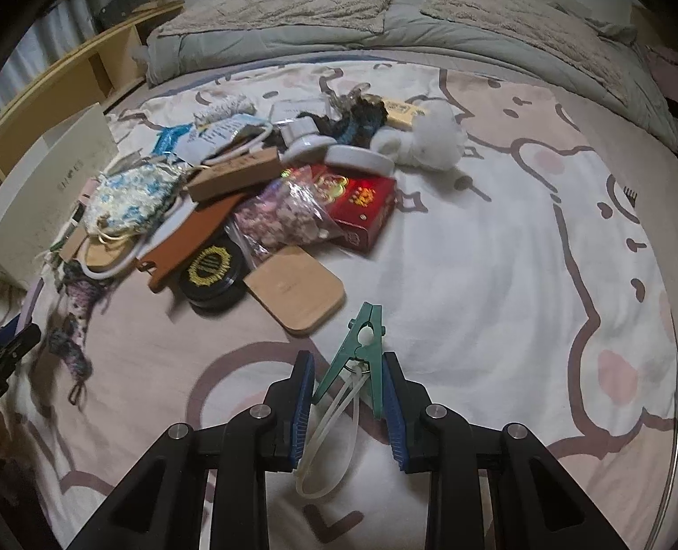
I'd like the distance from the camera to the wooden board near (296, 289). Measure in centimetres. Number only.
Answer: 15.8
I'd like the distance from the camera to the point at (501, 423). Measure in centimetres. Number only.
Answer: 11.0
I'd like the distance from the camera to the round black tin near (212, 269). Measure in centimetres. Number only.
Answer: 16.2
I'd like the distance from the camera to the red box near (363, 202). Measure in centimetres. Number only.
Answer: 17.1
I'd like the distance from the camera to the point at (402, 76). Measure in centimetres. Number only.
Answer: 32.0
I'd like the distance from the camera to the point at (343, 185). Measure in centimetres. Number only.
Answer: 18.5
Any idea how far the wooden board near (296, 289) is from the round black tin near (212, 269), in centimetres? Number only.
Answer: 5.7
